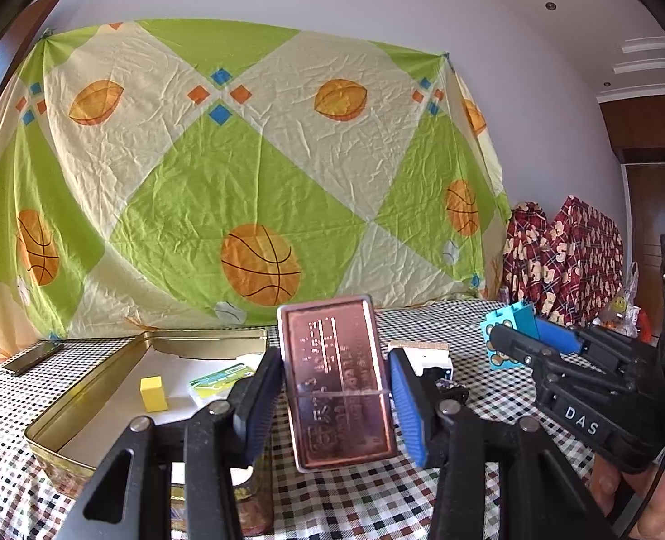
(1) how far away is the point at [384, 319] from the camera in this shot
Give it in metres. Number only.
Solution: 0.575
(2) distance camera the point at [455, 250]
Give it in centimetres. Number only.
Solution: 68.8
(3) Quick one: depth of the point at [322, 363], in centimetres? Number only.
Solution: 10.7
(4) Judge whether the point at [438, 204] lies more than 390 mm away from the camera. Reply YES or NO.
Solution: YES
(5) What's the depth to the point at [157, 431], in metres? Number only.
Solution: 0.065
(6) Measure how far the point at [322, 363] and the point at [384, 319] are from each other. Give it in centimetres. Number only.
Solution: 48.7
